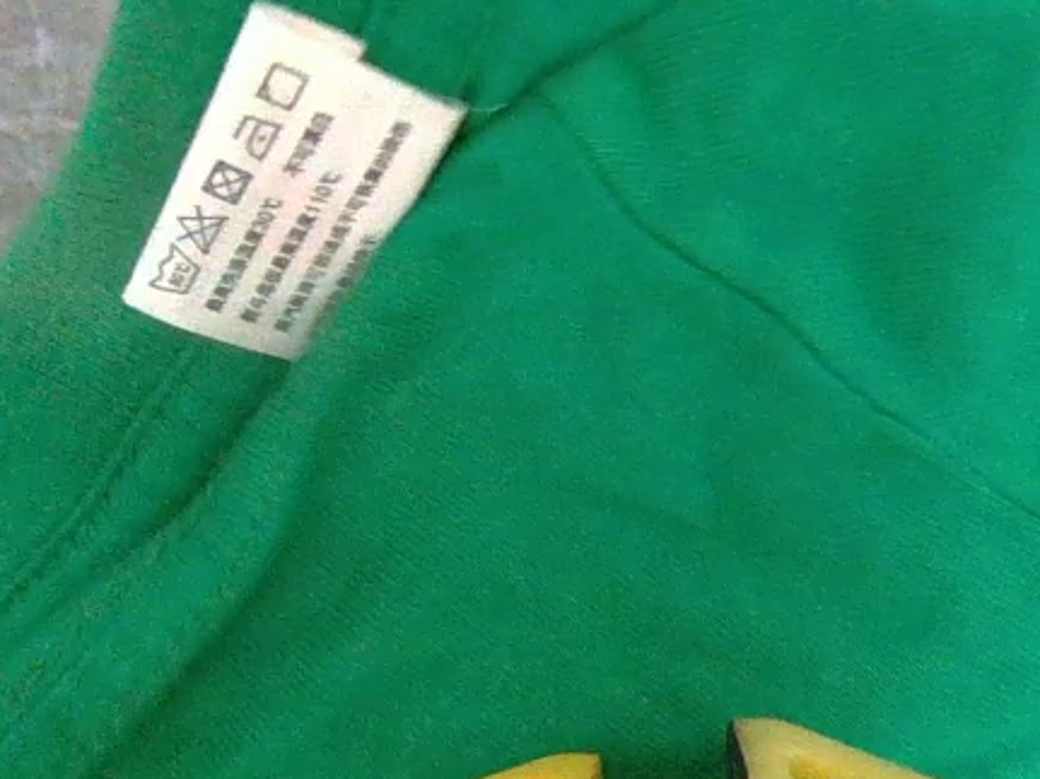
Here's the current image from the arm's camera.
I need the length of the white care label. Use centimeters. Round it. Number only.
Answer:
3
Find the distance between the white care label and the camera. Use centimeters. Round it. Number only.
Answer:
9
